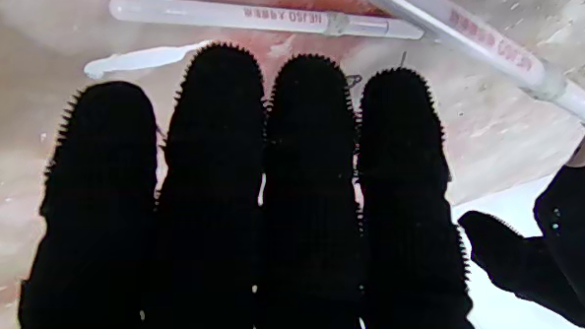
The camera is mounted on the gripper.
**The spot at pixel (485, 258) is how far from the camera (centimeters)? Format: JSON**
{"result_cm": 21.0}

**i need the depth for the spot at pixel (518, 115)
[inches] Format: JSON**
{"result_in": 17.0}

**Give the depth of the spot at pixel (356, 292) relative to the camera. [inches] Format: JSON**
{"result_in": 3.7}

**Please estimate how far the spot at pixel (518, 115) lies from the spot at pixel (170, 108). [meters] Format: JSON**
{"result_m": 0.312}

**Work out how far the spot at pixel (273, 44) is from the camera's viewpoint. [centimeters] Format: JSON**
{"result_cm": 21.6}

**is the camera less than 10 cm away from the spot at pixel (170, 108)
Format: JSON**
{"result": false}

